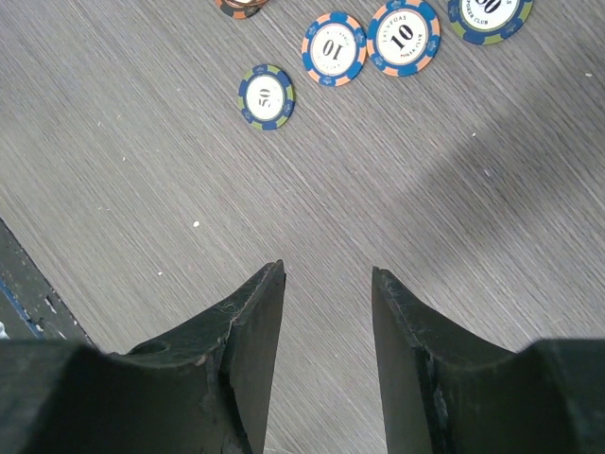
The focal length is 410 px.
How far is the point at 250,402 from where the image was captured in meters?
0.094

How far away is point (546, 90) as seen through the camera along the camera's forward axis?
0.636ft

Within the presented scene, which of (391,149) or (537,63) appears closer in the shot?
(537,63)

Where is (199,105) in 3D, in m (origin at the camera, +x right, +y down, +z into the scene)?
(-0.070, -0.084, 0.288)

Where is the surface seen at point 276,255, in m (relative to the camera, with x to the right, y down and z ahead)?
(-0.018, 0.020, 0.289)

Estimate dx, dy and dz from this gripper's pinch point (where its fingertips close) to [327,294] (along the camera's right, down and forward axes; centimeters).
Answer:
(0.9, 2.9, 12.9)

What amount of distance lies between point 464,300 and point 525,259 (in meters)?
0.042

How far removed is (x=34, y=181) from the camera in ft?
1.271

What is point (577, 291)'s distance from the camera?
0.209 metres

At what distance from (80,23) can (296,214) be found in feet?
0.725

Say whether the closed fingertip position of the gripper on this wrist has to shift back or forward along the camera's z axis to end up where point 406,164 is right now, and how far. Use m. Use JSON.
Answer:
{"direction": "forward", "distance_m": 0.084}

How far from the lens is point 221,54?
271 mm

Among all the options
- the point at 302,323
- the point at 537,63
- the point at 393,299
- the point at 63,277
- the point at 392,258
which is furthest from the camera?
the point at 63,277

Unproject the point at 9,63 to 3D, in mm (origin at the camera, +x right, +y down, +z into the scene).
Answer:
(-246, -138, 363)

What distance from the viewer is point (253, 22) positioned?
25.5cm

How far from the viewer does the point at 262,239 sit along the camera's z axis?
29.1 cm

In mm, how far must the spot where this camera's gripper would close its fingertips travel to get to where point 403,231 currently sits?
110

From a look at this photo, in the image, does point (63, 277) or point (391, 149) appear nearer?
point (391, 149)

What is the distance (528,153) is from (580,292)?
3.17 inches

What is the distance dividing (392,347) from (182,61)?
26.0cm

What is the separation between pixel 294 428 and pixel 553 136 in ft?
0.899

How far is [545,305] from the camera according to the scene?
217 mm

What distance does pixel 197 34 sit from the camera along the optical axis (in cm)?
27.6

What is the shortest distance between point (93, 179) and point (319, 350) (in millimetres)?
234

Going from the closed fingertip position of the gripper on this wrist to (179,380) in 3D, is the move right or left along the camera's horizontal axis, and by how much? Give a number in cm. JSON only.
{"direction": "left", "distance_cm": 2.4}

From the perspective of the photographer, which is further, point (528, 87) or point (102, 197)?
point (102, 197)

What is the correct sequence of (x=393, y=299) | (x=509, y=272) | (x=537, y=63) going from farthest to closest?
1. (x=509, y=272)
2. (x=537, y=63)
3. (x=393, y=299)
